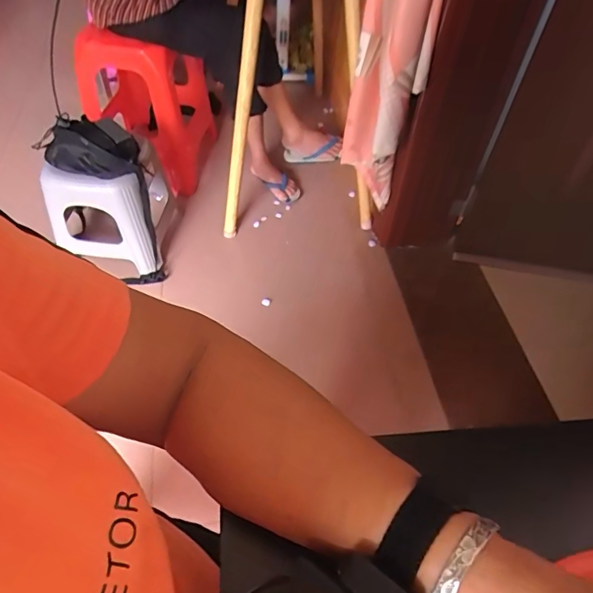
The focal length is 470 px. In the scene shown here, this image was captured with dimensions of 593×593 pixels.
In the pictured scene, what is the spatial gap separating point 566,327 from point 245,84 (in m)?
1.166

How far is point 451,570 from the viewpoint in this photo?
200mm

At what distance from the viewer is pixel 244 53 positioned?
115.1 centimetres

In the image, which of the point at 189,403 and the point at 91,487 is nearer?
the point at 91,487

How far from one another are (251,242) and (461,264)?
0.806m

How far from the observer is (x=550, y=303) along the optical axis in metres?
1.421

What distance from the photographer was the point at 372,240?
1587 mm

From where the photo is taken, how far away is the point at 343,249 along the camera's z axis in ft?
5.396

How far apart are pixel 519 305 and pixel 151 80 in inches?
50.49

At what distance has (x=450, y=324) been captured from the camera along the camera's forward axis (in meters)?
1.535

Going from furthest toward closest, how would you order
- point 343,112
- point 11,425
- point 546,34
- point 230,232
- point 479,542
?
1. point 343,112
2. point 230,232
3. point 546,34
4. point 479,542
5. point 11,425

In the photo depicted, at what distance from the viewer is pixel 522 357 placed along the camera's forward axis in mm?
1496

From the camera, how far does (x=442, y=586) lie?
0.659 feet

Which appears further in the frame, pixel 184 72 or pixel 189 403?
pixel 184 72

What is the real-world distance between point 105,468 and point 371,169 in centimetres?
128.1

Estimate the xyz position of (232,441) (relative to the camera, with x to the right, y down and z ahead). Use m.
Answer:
(-0.037, 0.083, 0.267)

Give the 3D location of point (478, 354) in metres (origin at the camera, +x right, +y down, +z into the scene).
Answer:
(0.604, 0.192, 1.545)

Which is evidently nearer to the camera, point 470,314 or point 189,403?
point 189,403

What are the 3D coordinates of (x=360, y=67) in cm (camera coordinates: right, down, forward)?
(15.9, -56.5, 114.9)

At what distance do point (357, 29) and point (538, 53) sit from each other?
1.339 feet

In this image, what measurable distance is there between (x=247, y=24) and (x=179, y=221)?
0.669 meters

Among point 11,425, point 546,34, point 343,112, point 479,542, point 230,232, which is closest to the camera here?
point 11,425

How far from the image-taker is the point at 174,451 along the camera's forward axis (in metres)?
0.307
